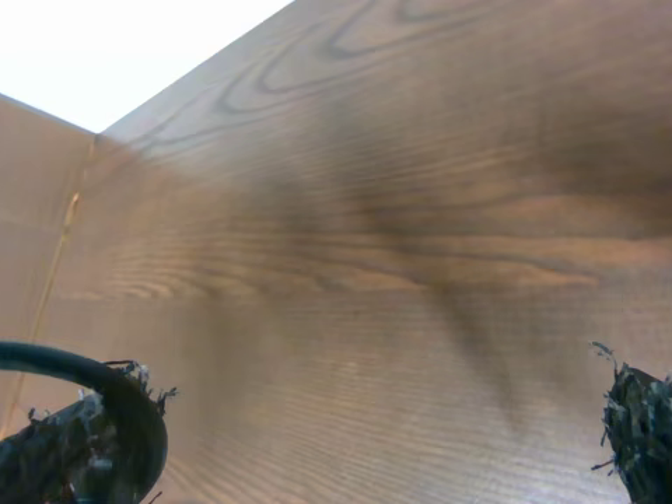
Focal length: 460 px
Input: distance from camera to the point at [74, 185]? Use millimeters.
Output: 951 millimeters
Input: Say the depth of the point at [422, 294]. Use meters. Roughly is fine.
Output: 0.29 meters
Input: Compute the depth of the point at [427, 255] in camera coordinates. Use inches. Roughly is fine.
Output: 12 inches
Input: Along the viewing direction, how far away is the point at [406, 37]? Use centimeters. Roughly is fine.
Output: 37 centimeters
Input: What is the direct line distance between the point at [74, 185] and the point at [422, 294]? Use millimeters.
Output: 892 millimeters
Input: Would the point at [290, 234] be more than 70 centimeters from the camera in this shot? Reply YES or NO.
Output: NO
